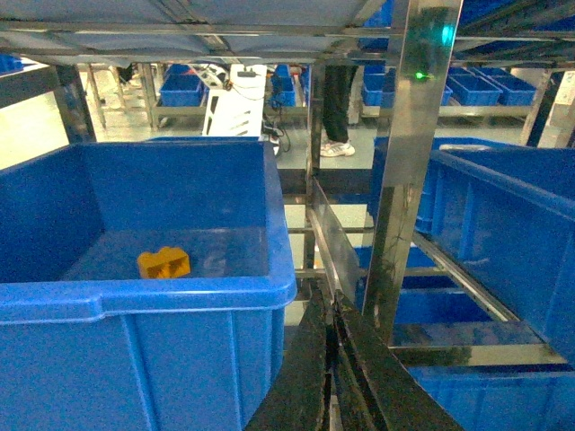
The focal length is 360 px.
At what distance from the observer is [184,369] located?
0.813ft

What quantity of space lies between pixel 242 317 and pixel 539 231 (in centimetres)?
36.9

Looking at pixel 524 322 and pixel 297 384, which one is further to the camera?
pixel 524 322

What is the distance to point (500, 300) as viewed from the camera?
0.51 m

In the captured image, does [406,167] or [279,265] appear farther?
[406,167]

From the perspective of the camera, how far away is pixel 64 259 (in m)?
0.56

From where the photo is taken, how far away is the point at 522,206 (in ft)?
1.44

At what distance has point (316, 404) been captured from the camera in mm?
64

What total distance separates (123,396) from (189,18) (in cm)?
39.0

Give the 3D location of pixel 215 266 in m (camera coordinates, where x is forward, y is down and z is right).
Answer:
(0.587, 0.070, -0.129)

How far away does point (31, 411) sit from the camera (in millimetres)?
251

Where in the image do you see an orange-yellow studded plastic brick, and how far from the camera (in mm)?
(163, 262), 522 mm

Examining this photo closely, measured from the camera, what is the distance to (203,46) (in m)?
0.61

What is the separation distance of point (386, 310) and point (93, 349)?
0.934 feet

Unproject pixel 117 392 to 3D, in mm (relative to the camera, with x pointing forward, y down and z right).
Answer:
(249, 118, -123)

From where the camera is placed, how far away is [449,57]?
10.68 inches

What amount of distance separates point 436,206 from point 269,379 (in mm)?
514

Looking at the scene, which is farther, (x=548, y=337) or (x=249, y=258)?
(x=249, y=258)
